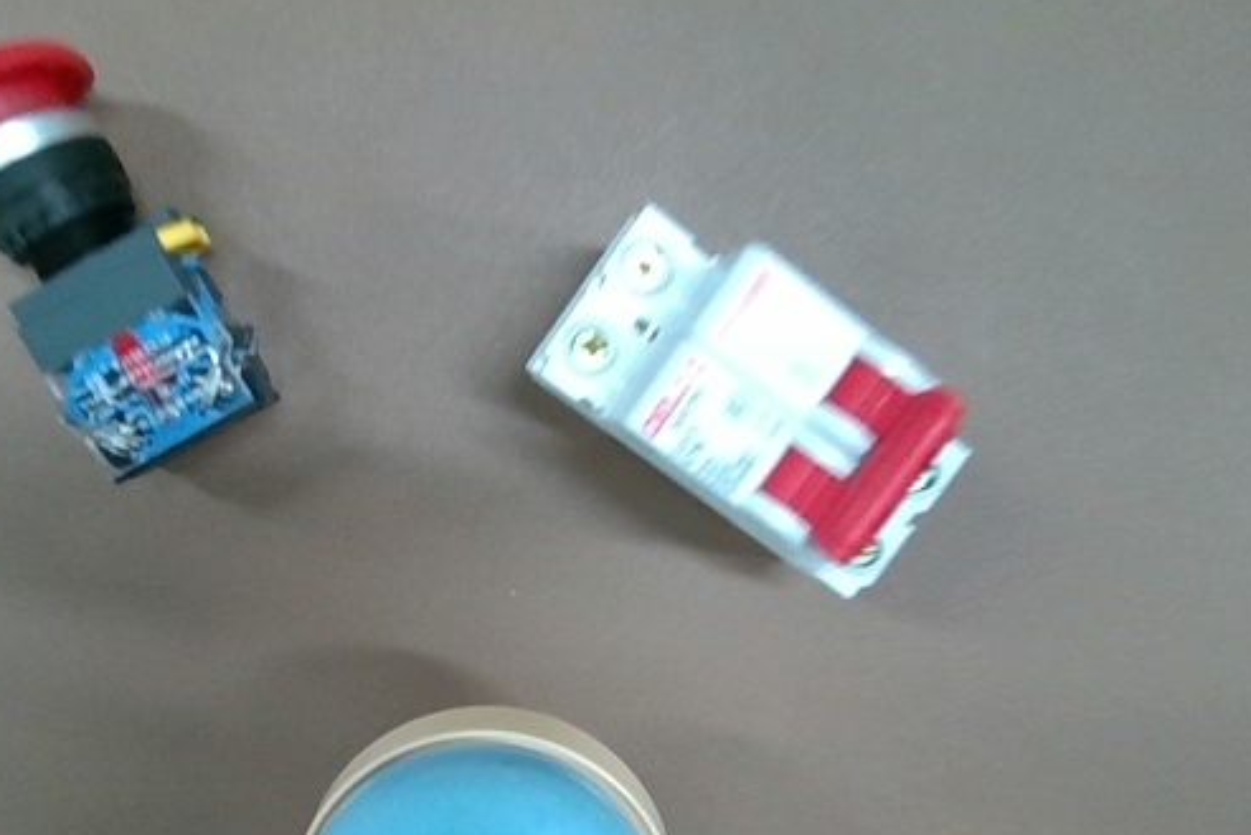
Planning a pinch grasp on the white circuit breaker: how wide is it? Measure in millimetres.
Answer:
38
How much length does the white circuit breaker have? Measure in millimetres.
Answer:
73
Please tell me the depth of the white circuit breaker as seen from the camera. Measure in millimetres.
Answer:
156
